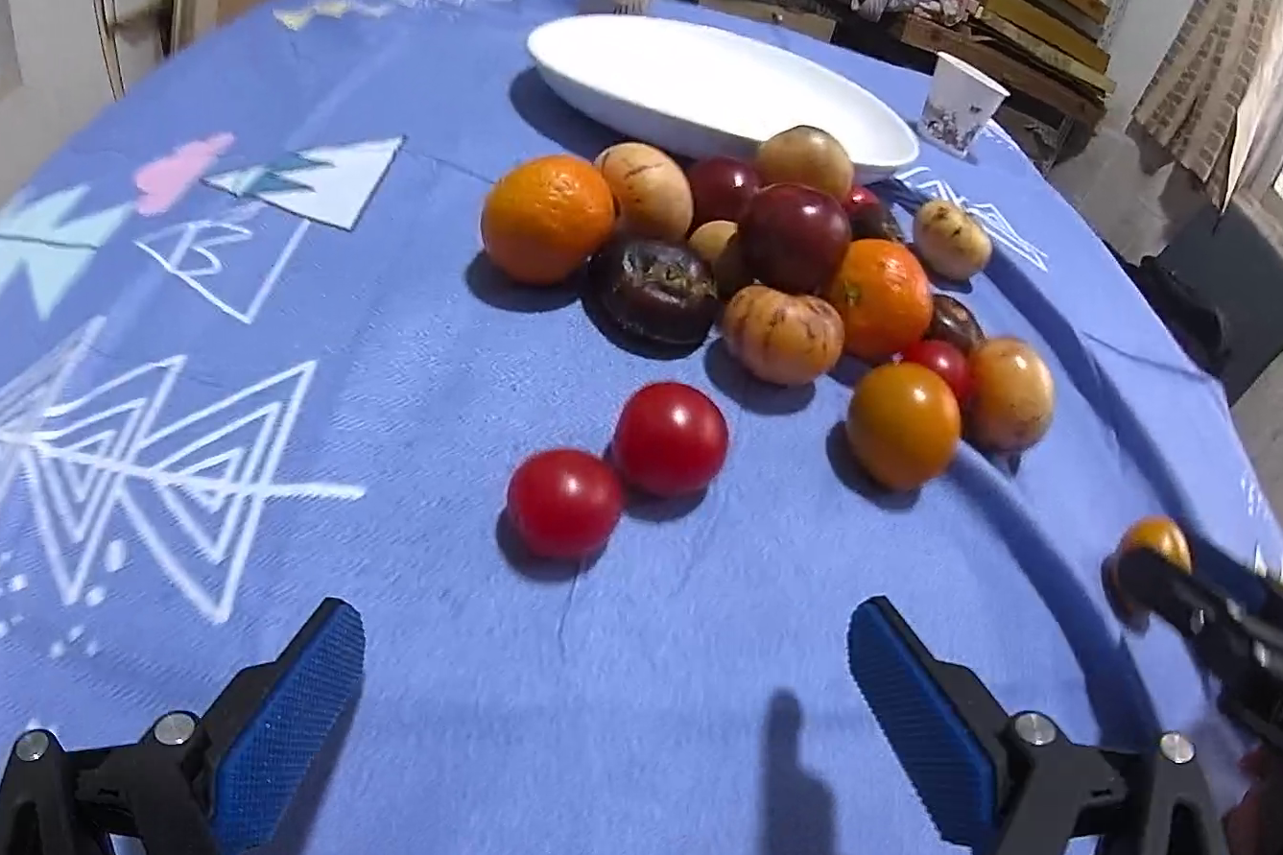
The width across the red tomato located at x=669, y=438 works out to 3 cm.
